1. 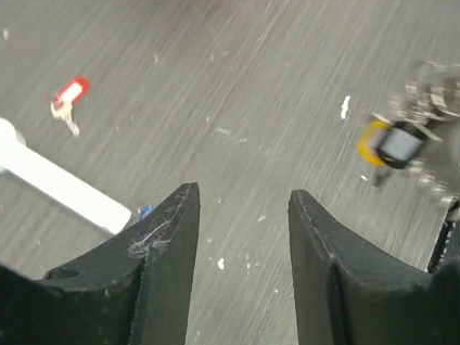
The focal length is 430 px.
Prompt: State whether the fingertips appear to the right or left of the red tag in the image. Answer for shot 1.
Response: right

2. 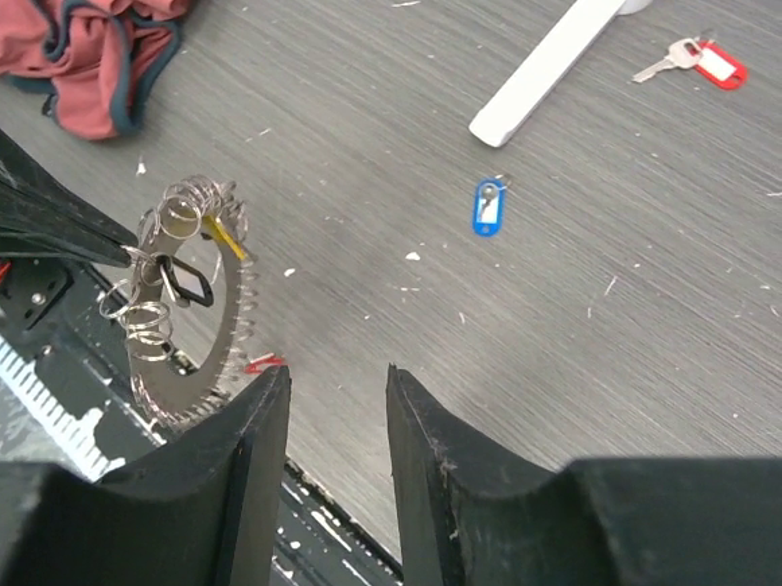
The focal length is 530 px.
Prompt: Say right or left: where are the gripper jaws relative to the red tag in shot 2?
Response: left

